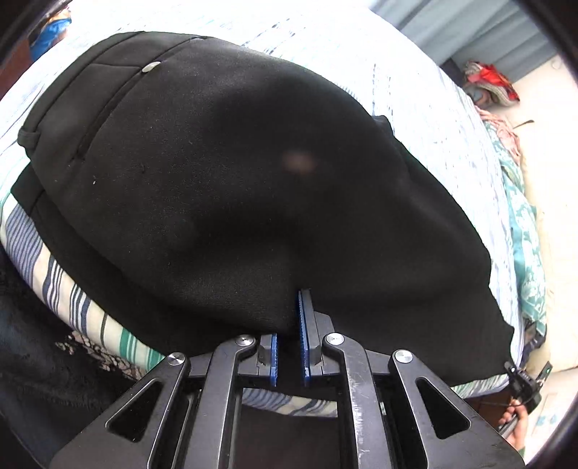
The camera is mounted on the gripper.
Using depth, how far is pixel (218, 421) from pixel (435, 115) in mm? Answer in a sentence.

That's roughly 685 mm.

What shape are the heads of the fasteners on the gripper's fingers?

Round

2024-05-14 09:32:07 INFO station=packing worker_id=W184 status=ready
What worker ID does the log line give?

W184

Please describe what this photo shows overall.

A pair of black pants lies folded over on a white surface with a striped and patterned edge. The dark fingers of a gripper reach in from the bottom of the view. At the right edge, part of a hand is near the end of the garment, and some colourful fabric is behind it.

